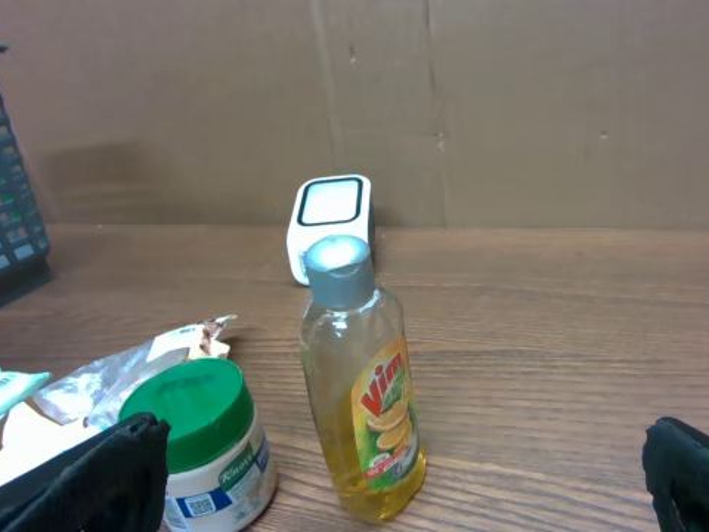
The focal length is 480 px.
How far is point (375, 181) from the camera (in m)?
0.650
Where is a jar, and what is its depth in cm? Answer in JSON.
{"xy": [195, 396], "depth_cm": 26.1}
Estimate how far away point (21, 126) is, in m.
0.796
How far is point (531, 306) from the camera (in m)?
0.455
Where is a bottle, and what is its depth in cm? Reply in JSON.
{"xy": [356, 370], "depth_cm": 22.7}
